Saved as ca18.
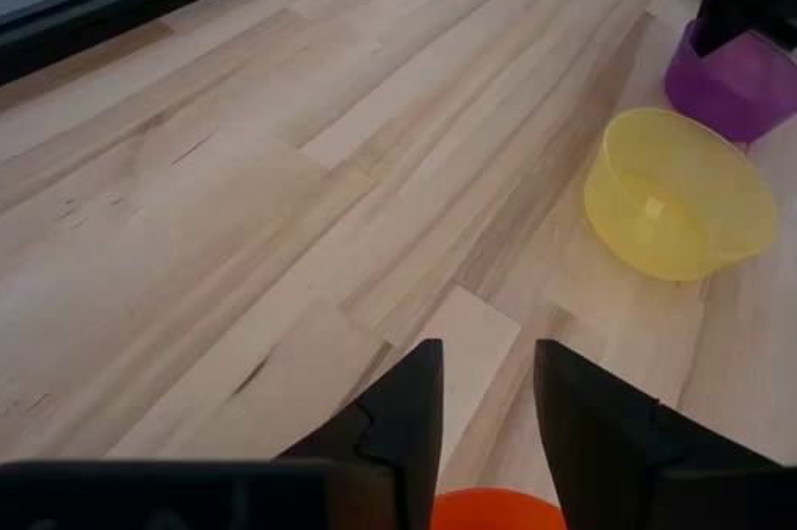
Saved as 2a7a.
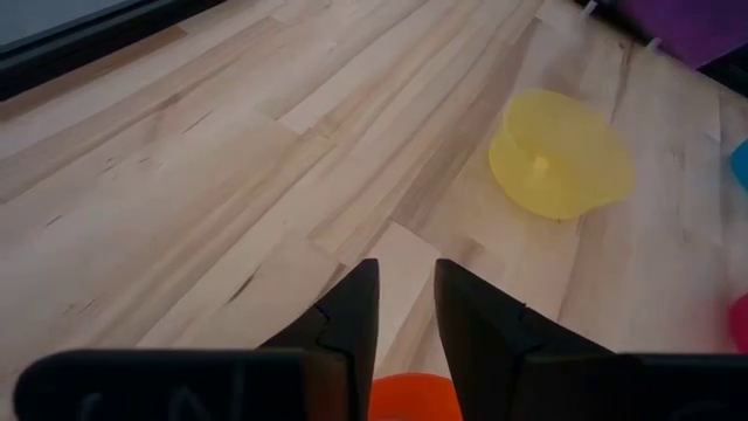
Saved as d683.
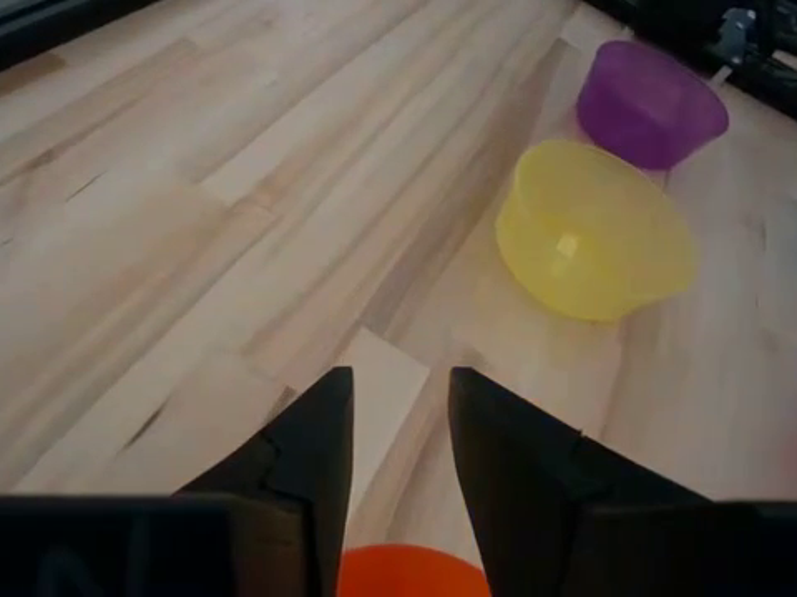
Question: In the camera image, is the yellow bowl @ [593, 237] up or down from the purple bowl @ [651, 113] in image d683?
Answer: Down.

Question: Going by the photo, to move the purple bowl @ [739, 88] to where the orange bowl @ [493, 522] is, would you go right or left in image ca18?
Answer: Left.

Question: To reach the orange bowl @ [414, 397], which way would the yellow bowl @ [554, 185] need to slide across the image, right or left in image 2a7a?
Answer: Left.

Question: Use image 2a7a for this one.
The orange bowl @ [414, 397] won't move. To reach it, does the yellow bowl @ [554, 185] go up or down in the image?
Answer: Down.

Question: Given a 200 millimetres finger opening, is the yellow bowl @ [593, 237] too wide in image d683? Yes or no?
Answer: No.

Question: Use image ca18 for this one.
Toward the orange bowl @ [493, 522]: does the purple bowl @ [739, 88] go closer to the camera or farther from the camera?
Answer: Closer.

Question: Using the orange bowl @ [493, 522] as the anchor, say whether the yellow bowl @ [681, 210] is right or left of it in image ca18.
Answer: Right.

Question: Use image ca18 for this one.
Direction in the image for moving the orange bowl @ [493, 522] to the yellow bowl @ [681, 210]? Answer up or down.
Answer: Up.

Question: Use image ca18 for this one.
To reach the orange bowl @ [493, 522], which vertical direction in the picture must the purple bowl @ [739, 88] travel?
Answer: Down.

